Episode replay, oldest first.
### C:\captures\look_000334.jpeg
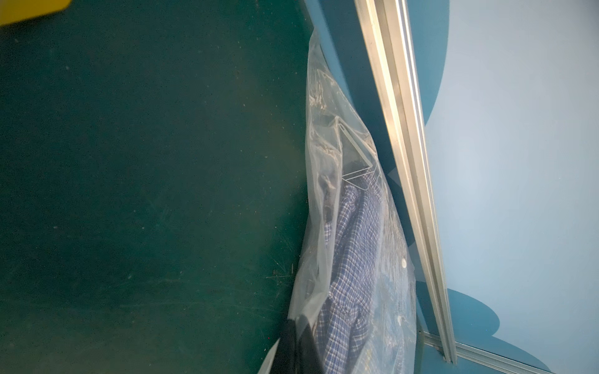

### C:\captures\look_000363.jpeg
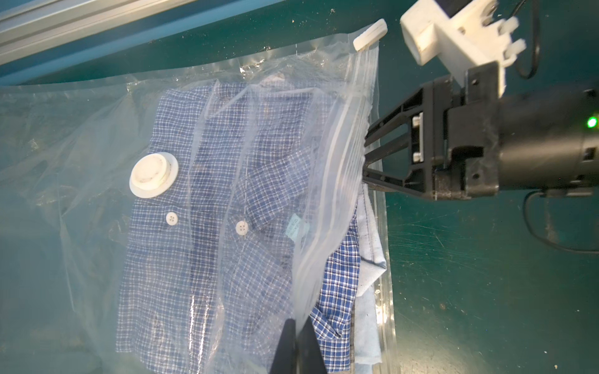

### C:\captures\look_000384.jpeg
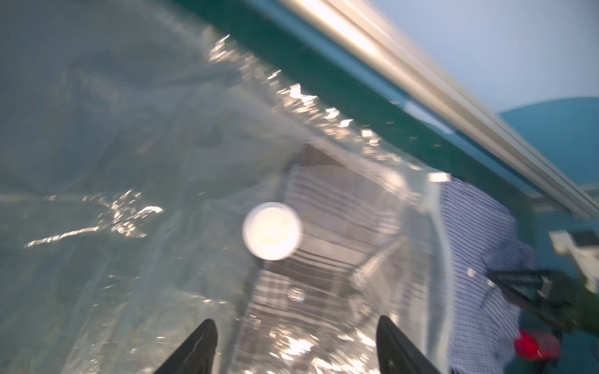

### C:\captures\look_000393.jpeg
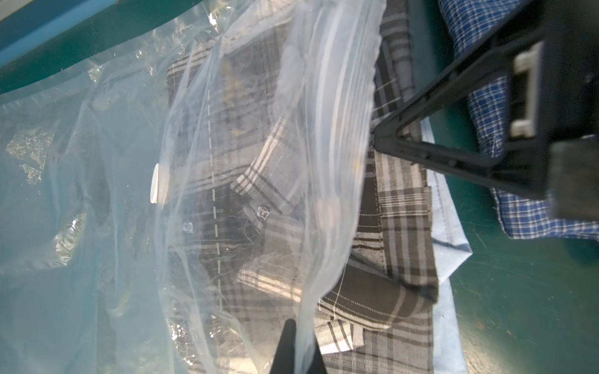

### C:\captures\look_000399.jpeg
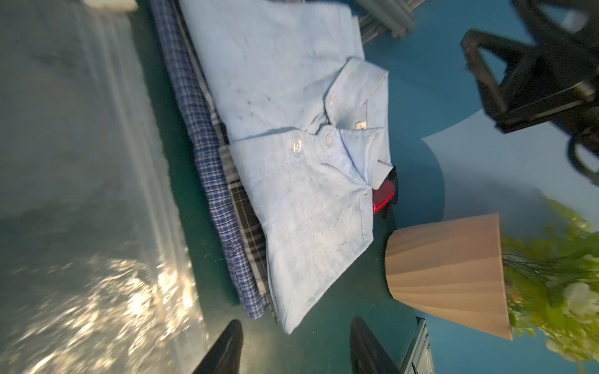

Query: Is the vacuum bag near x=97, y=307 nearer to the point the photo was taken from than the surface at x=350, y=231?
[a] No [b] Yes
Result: [b]
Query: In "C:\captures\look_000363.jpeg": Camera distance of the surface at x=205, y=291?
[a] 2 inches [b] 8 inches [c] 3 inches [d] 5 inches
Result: [b]
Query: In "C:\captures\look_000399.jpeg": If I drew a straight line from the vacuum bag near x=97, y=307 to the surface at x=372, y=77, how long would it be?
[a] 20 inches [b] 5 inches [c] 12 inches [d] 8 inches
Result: [c]
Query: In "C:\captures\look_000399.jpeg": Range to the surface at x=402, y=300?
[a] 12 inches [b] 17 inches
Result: [b]
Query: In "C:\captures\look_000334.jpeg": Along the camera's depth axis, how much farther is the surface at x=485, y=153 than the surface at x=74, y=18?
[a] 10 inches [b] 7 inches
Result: [b]
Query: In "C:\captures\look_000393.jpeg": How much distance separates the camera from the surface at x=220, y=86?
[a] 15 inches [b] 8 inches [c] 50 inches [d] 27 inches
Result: [b]
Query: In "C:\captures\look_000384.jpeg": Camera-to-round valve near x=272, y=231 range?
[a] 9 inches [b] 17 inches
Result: [a]
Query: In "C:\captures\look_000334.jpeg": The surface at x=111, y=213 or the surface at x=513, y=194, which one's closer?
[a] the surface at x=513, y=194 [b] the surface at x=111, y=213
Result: [b]
